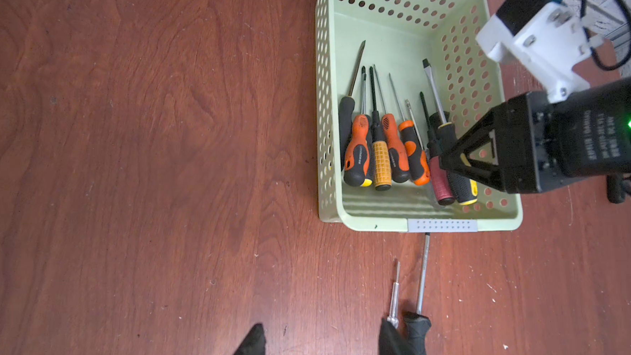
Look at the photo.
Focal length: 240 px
Prompt: How far is the pale green perforated plastic bin @ column 411, row 28 from where the fingertips are? Give it in millimeters. Number only.
Response: 397

Prompt: How far are the tips of the gripper jaws from the orange-and-black-handled screwdriver @ column 356, row 163? Give it in millimeters. Number only.
Response: 172

Prompt: Report the long screwdriver @ column 347, row 103's offset above or below the gripper's aim line in the gripper's own frame. Give it in millimeters. Number only. Count down as positive.
Response: -49

Prompt: how far ahead of the gripper tips is the long screwdriver @ column 347, row 103 along its axis
Give it in millimeters. Number only.
Response: 241

